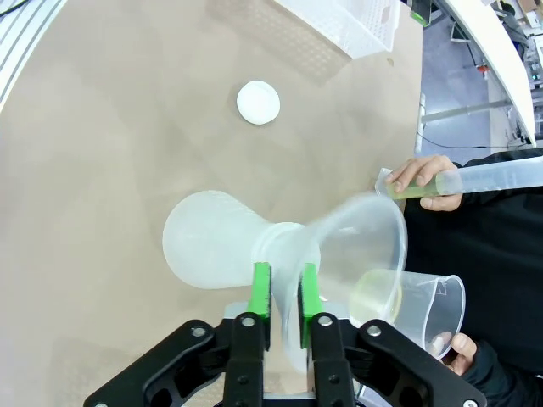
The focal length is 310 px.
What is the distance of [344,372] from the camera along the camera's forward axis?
76mm

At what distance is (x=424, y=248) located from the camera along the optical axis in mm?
506

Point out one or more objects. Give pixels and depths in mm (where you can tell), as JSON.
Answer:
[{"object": "small white disc", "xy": [259, 102], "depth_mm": 360}, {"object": "clear funnel", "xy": [356, 246]}, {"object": "pale yellow-green solutions", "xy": [377, 297]}, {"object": "frosted conical flask", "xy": [208, 249], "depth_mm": 330}, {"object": "beaker", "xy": [420, 309]}, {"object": "measuring cylinder", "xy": [475, 180], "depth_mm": 317}]

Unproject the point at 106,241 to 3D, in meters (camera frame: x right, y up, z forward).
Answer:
(-0.167, -0.031, 0.277)

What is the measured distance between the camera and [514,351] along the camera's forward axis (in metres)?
0.317

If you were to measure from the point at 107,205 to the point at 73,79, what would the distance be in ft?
0.470

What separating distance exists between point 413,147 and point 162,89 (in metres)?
0.442

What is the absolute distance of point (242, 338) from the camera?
0.092 m

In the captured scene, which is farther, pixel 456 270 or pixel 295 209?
pixel 456 270

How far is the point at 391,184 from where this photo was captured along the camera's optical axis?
1.333ft

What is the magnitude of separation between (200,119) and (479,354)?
47.3cm

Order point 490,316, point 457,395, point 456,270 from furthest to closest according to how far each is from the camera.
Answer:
point 456,270 > point 490,316 > point 457,395

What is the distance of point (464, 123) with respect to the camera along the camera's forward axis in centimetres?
247.8

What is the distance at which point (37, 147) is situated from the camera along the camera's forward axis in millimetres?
240

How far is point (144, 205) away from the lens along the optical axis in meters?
0.298

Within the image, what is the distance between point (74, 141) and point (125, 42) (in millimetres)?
127

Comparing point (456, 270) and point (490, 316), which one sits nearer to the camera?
point (490, 316)

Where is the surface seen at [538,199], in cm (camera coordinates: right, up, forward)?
(42.7, 1.6, 36.1)
